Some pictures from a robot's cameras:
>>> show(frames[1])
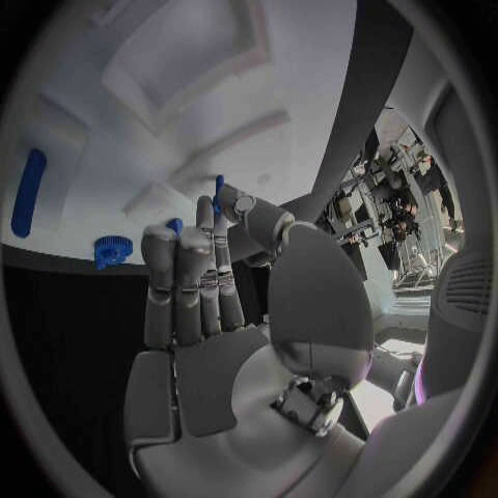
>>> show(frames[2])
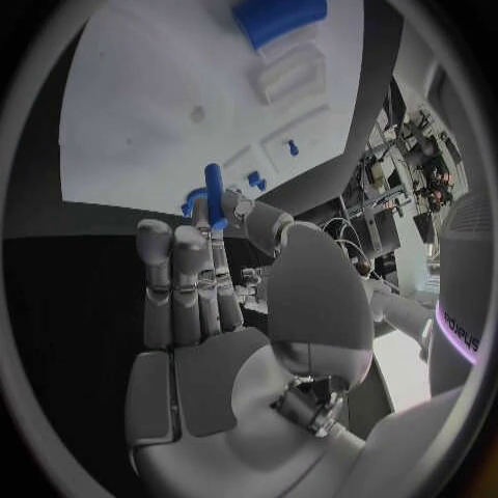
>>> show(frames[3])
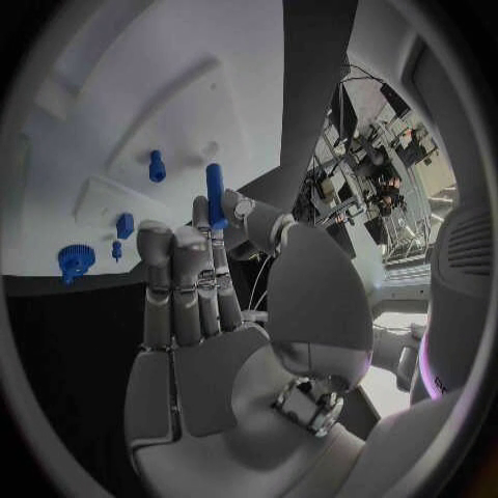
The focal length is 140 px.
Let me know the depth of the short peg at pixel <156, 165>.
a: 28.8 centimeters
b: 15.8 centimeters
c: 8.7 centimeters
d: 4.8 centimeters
c
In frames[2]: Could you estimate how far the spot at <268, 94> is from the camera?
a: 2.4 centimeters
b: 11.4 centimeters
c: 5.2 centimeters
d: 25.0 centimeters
b
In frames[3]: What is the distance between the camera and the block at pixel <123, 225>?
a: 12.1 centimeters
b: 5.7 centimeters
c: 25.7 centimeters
a
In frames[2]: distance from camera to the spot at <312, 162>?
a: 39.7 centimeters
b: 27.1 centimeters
b
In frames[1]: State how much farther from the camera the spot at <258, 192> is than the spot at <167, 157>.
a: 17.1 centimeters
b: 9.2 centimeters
b
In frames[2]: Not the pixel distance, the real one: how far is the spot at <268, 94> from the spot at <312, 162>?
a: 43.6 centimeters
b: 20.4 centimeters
b
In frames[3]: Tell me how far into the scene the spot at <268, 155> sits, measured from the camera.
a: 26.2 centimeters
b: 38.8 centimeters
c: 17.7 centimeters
c
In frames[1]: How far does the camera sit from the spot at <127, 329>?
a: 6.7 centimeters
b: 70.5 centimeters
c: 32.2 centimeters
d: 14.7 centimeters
c
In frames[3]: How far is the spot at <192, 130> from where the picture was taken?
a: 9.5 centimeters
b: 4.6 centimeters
a
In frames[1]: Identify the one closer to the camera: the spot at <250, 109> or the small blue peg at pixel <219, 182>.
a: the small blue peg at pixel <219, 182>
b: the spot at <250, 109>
b
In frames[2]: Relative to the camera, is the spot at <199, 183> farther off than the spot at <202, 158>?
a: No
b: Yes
b
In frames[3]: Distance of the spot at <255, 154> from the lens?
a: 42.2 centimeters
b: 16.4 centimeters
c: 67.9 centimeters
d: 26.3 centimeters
b
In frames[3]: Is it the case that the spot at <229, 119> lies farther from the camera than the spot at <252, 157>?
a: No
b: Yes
a
